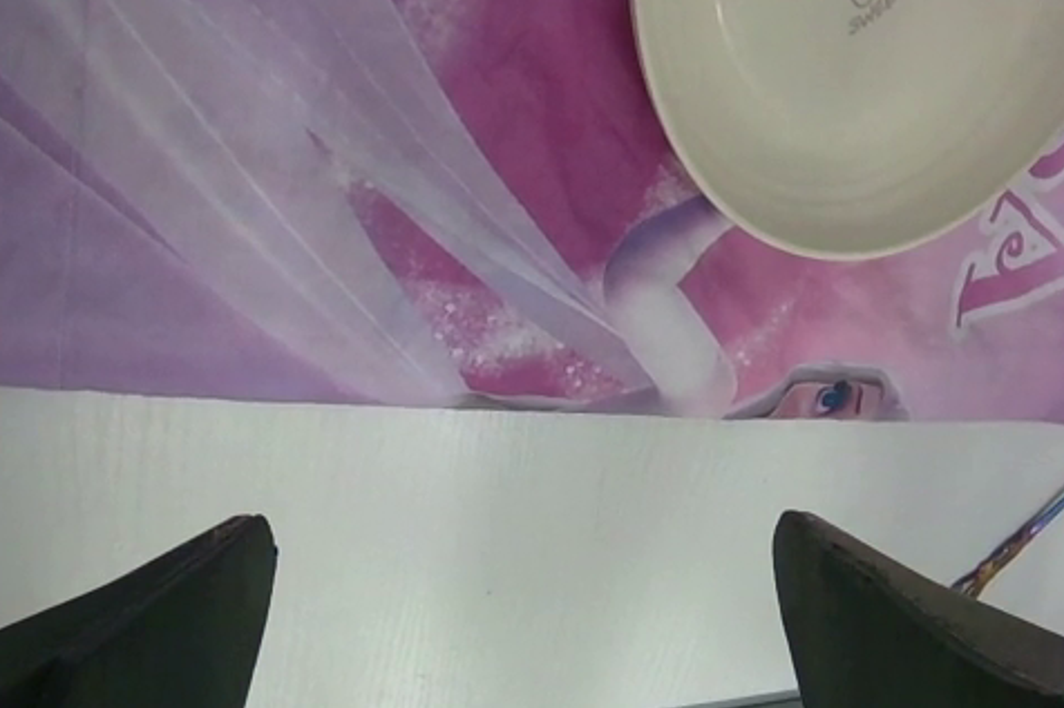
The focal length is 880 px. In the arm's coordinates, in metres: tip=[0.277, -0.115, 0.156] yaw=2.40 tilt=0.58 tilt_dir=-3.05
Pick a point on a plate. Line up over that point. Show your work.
Plate: pixel (868, 50)
Going straight down, the gripper lands at: (340, 300)
Offset right in the picture ≈ 0.186 m
Offset up in the picture ≈ 0.066 m
Picture right, in the arm's axes = (cos(yaw), sin(yaw)) = (cos(2.40), sin(2.40)) = (-0.737, 0.675)
Picture up, in the arm's axes = (-sin(yaw), cos(yaw)) = (-0.675, -0.737)
Move = offset right * picture right + offset up * picture up = 0.186 * (-0.737, 0.675) + 0.066 * (-0.675, -0.737) = (-0.182, 0.077) m
New position = tip + move = (0.277, -0.115) + (-0.182, 0.077) = (0.095, -0.038) m
Length of the move = sqrt((-0.182)^2 + 0.077^2) = 0.198 m
Already lined up (within 0.02 m)? 0.198 >= 0.02, so no
